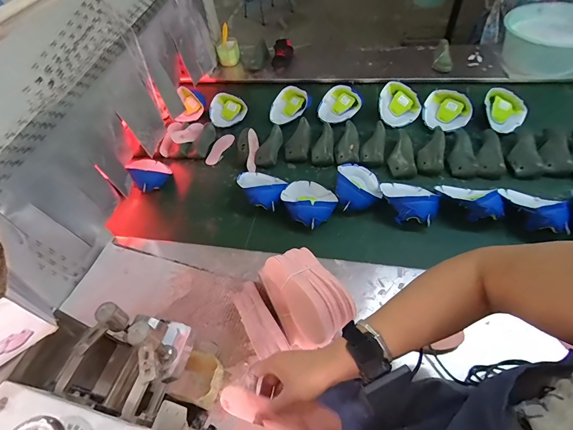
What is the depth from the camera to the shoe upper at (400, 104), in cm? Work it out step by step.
Opposite edges: (398, 81), (398, 127)
Real size parallel to the image plane ~ 15.7 cm
Apparent size = 127 - 81 = 46 px
Focal length ~ 320 px
Depth = focal length * real size / apparent size = 320 * 15.7 / 46 = 109.2 cm
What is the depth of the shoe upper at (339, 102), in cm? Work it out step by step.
Opposite edges: (318, 105), (362, 105)
Real size parallel to the image plane ~ 15.1 cm
Apparent size = 362 - 318 = 44 px
Depth = focal length * real size / apparent size = 320 * 15.1 / 44 = 109.8 cm
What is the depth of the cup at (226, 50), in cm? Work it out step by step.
Opposite edges: (230, 37), (230, 67)
Real size parallel to the image plane ~ 12.7 cm
Apparent size = 67 - 37 = 30 px
Depth = focal length * real size / apparent size = 320 * 12.7 / 30 = 135.5 cm
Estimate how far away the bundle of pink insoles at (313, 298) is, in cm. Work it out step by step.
Opposite edges: (288, 250), (330, 342)
Real size parallel to the image plane ~ 18.8 cm
Apparent size = sqrt((330 - 288)**2 + (342 - 250)**2) = 101 px
Depth = focal length * real size / apparent size = 320 * 18.8 / 101 = 59.6 cm
